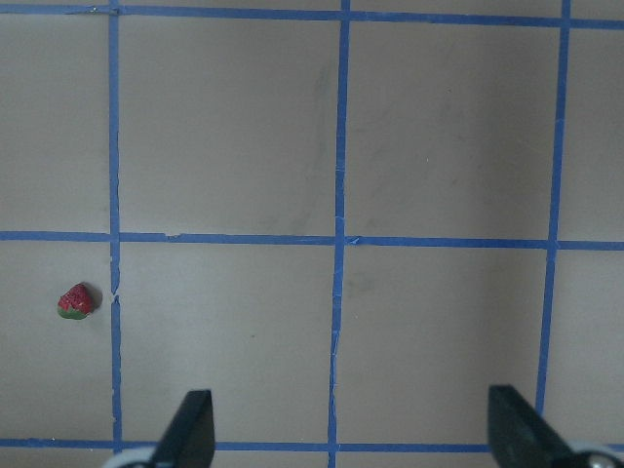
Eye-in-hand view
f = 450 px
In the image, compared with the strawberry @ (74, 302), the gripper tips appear lower.
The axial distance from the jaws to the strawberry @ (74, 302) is 30.5 cm.
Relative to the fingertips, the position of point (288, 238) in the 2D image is higher.
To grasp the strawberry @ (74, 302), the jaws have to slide left.
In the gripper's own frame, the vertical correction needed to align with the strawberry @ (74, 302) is 4.4 cm down.
